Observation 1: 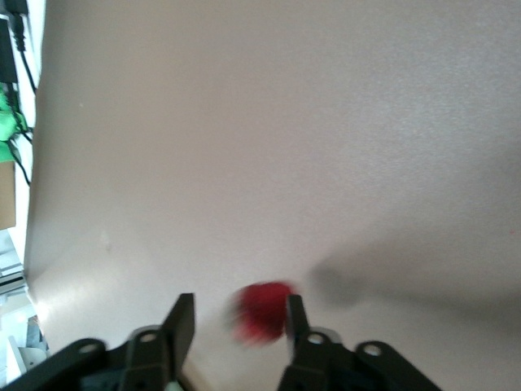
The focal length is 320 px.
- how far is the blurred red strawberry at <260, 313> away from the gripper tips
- The fingertips are 13 millimetres from the blurred red strawberry at <260, 313>.
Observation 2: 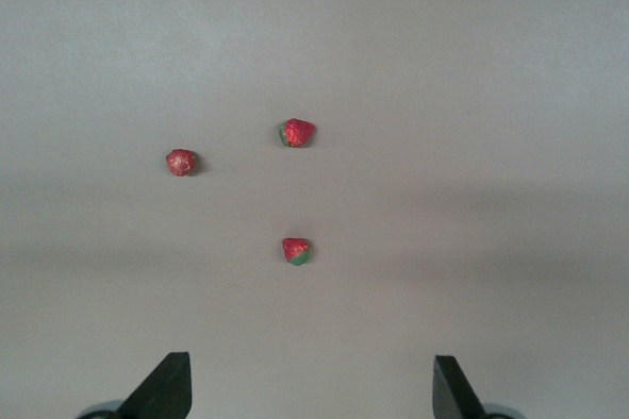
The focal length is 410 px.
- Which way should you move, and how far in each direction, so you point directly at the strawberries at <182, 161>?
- Adjust 173 millimetres to the left and 82 millimetres up.
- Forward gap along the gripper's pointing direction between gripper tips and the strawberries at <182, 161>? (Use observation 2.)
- Roughly 327 millimetres.
